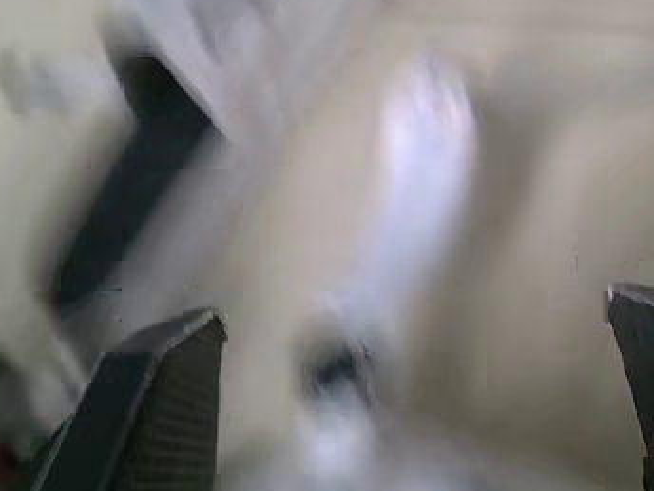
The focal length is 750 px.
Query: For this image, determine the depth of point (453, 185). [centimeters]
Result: 23.3
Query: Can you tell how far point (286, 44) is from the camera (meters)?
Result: 0.284
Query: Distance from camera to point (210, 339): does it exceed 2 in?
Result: Yes.
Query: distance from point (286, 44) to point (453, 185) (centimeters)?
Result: 9.4
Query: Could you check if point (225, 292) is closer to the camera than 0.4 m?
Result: Yes.
